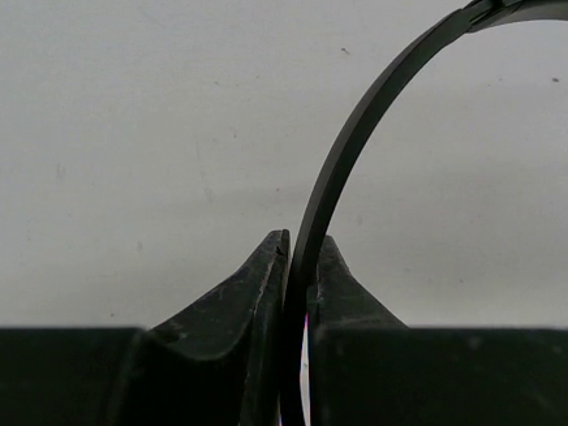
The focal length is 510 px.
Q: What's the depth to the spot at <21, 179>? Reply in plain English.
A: Along the camera's viewing axis, the spot at <21, 179> is 16 inches out.
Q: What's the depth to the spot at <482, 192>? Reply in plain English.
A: Along the camera's viewing axis, the spot at <482, 192> is 16 inches out.
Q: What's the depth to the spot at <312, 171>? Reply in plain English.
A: Along the camera's viewing axis, the spot at <312, 171> is 17 inches out.
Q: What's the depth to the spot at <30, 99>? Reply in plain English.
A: Along the camera's viewing axis, the spot at <30, 99> is 18 inches out.
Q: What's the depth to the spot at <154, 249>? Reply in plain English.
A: Along the camera's viewing axis, the spot at <154, 249> is 15 inches out.
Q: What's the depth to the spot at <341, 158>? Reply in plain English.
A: Along the camera's viewing axis, the spot at <341, 158> is 4 inches out.
